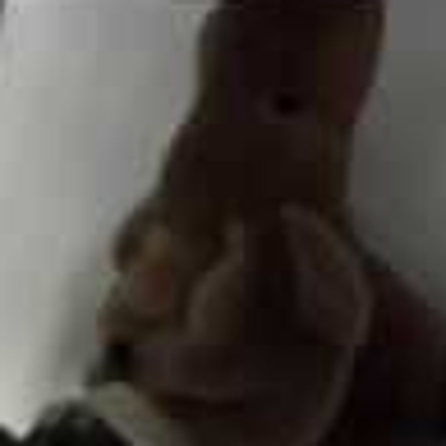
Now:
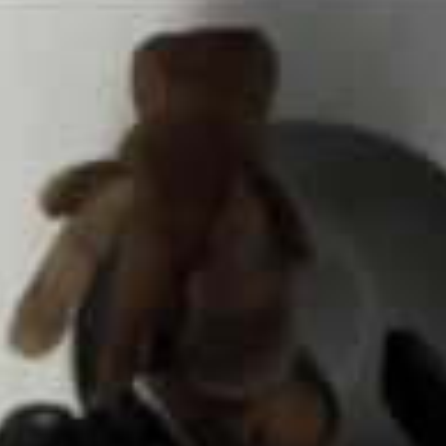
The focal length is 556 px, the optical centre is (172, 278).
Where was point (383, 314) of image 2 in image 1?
out of view
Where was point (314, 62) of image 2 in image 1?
out of view
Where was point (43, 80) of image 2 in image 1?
out of view
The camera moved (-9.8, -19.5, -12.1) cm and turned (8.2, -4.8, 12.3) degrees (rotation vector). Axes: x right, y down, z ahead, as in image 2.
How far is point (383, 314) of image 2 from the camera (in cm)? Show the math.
Same point in image 1: out of view, so can't triangulate
Estimated depth ≈ 26.5 cm
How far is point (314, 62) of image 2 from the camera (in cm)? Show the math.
Same point in image 1: out of view, so can't triangulate
Estimated depth ≈ 26.4 cm
